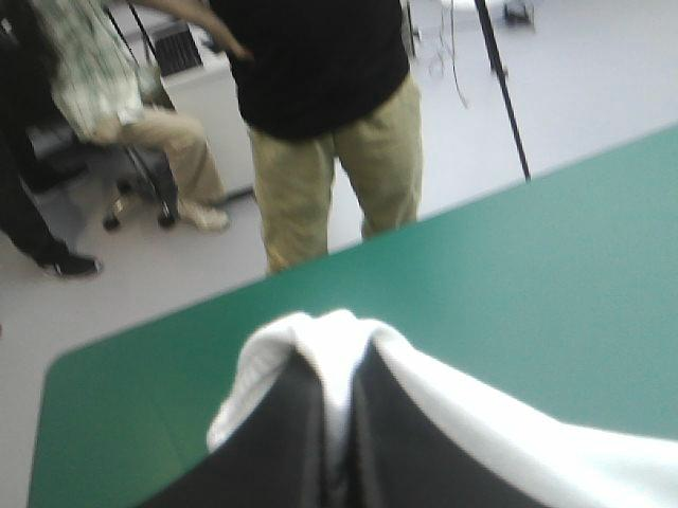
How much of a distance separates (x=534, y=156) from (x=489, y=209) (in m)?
1.236

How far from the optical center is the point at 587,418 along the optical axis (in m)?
0.511

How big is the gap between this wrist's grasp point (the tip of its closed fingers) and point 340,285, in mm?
587

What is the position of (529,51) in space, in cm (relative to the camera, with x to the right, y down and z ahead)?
(85.6, -78.0, 232.7)

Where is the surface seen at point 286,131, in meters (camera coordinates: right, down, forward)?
(-0.087, -0.174, 0.944)

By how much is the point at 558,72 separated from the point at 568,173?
5.334 ft

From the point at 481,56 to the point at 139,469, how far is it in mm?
2244

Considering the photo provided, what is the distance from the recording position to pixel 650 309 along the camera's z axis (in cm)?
57.6

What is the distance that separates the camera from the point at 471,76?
2.276 m

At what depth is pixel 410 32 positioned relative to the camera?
2.624 m

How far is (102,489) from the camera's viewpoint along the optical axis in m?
0.574

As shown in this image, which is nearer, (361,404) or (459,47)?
(361,404)

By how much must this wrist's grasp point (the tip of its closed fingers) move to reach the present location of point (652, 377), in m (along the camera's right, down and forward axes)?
(0.312, 0.117, 0.404)

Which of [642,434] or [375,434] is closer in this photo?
[375,434]

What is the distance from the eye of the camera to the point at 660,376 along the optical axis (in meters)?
0.523

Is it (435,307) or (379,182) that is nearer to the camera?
(435,307)

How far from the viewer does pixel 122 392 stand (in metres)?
0.661

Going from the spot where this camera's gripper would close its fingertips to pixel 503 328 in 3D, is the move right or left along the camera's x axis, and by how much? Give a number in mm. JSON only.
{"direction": "right", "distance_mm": 191}

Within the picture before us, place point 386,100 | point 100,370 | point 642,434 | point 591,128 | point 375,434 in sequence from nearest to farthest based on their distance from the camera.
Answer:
point 375,434, point 642,434, point 100,370, point 386,100, point 591,128

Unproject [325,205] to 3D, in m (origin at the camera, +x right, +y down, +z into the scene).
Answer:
(-0.019, -0.048, 1.120)

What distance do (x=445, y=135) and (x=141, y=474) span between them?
1718mm

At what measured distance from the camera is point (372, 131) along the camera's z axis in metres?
0.984

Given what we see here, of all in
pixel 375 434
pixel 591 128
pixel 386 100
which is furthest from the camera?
pixel 591 128

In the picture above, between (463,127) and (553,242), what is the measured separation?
145.5 centimetres

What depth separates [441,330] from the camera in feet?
2.027

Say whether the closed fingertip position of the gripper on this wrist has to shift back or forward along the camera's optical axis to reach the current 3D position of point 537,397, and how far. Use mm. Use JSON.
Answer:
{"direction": "forward", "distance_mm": 415}

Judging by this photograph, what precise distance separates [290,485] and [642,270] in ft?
2.162
